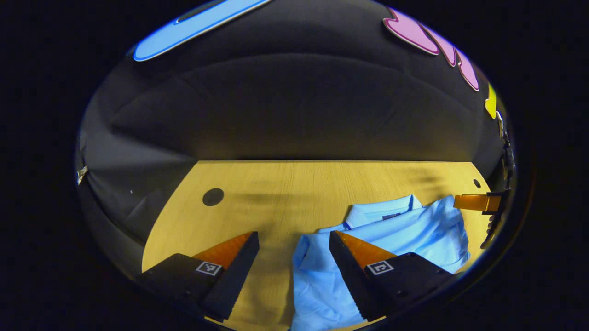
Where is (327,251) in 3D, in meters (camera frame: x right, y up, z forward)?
(0.049, -0.138, 0.177)

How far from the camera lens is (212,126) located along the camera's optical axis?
0.24m

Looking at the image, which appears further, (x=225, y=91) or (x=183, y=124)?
(x=183, y=124)

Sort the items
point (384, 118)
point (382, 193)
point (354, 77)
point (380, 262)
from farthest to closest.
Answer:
point (382, 193), point (384, 118), point (354, 77), point (380, 262)

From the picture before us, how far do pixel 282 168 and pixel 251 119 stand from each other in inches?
6.27

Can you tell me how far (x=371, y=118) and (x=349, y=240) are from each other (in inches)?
8.10

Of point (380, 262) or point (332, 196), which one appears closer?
point (380, 262)

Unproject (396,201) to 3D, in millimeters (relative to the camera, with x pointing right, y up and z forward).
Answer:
(206, -75, 235)

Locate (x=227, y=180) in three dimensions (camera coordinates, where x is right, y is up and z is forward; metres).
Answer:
(-0.159, -0.033, 0.327)

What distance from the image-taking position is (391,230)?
189 mm

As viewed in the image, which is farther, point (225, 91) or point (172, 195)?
point (172, 195)

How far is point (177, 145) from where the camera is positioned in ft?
0.94

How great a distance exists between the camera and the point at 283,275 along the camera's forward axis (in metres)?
0.16

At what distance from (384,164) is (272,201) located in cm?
29.6

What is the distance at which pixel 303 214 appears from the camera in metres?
0.25

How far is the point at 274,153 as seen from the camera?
31.9cm

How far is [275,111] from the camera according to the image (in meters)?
0.21

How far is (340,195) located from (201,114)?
31.1 centimetres

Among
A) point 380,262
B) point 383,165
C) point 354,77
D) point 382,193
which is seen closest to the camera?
point 380,262

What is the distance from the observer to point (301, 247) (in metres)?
0.19

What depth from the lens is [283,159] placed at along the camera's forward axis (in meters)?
0.37

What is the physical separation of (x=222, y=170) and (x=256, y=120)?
206 millimetres

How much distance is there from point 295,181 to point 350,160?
144 mm
